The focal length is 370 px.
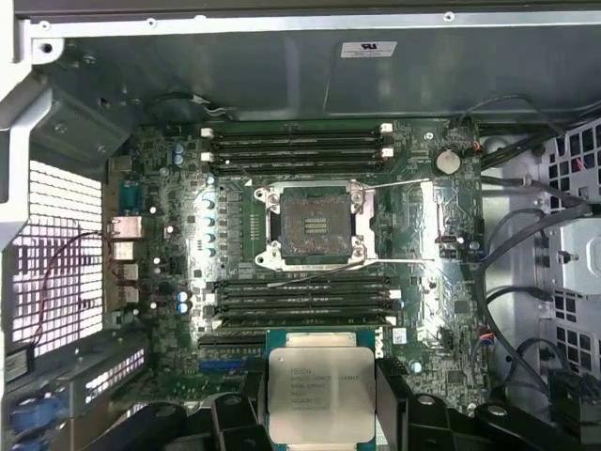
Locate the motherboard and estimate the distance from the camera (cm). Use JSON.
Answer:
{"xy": [451, 281], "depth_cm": 31.6}

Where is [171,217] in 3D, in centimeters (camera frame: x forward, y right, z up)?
(31.9, -11.1, 1.1)

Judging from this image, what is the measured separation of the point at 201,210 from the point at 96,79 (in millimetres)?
128

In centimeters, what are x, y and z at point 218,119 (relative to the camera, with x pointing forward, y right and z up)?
(31.9, -7.1, 9.5)

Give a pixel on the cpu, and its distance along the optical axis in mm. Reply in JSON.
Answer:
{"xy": [322, 391], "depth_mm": 145}

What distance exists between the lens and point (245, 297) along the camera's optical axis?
312 mm

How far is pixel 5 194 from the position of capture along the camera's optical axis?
18.3 cm

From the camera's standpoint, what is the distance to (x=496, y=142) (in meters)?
0.34

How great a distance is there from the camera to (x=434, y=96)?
28.1 centimetres

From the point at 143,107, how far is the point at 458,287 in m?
0.29

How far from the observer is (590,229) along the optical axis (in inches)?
9.23

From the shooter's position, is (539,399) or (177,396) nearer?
(177,396)

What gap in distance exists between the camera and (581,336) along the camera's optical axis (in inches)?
11.43

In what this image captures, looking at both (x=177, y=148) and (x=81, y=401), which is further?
(x=177, y=148)

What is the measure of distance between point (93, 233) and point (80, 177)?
0.04 m

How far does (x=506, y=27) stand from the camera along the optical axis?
0.17 metres

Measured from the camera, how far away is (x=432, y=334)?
31.4 centimetres

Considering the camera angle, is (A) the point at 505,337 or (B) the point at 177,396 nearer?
(B) the point at 177,396

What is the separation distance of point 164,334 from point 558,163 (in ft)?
1.20
